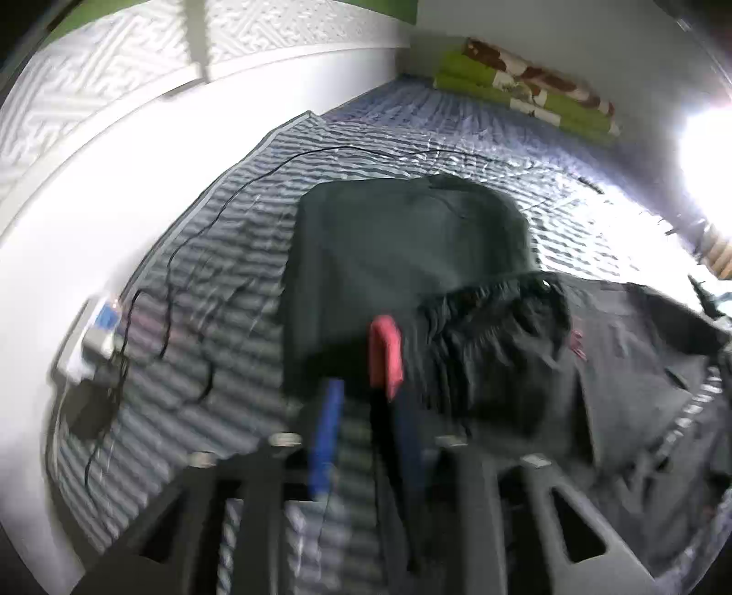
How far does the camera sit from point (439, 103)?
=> Approximately 813 millimetres.
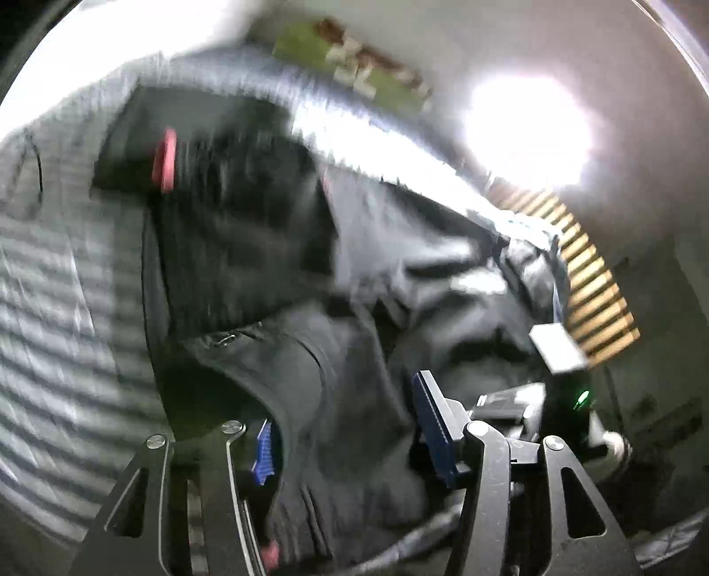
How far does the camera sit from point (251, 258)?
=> Approximately 247 millimetres.
